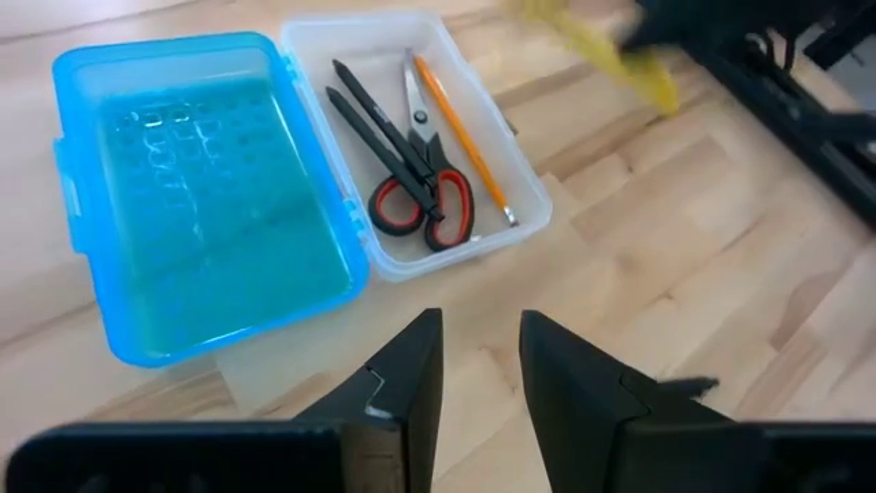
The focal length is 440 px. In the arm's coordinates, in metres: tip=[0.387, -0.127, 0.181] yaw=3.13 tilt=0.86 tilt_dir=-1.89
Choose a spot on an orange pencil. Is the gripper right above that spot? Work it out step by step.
Orange pencil: pixel (464, 137)
Going straight down, the gripper lands at: (362, 408)
Gap right in the image ≈ 0.064 m
Gap up in the image ≈ 0.206 m
Image right, in the arm's axes = (cos(yaw), sin(yaw)) = (cos(3.13), sin(3.13)) = (-1.000, 0.012)
Image up, in the arm's axes = (-sin(yaw), cos(yaw)) = (-0.012, -1.000)
Move = gap right × image right + gap up × image up = 0.064 × (-1.000, 0.012) + 0.206 × (-0.012, -1.000) = (-0.066, -0.205) m
New position = tip + move = (0.387, -0.127) + (-0.066, -0.205) = (0.321, -0.332) m
Distance to move = √((-0.066)² + (-0.205)²) = 0.215 m
Lined up (within 0.02 m)? 0.215 ≥ 0.02, so no
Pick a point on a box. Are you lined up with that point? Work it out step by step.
Box: pixel (526, 200)
Going straight down, the gripper lands at: (362, 408)
Gap right in the image ≈ 0.102 m
Gap up in the image ≈ 0.143 m
Image right, in the arm's axes = (cos(yaw), sin(yaw)) = (cos(3.13), sin(3.13)) = (-1.000, 0.012)
Image up, in the arm's axes = (-sin(yaw), cos(yaw)) = (-0.012, -1.000)
Move = gap right × image right + gap up × image up = 0.102 × (-1.000, 0.012) + 0.143 × (-0.012, -1.000) = (-0.104, -0.142) m
New position = tip + move = (0.387, -0.127) + (-0.104, -0.142) = (0.283, -0.269) m
Distance to move = √((-0.104)² + (-0.142)²) = 0.176 m
Lined up (within 0.02 m)? 0.176 ≥ 0.02, so no
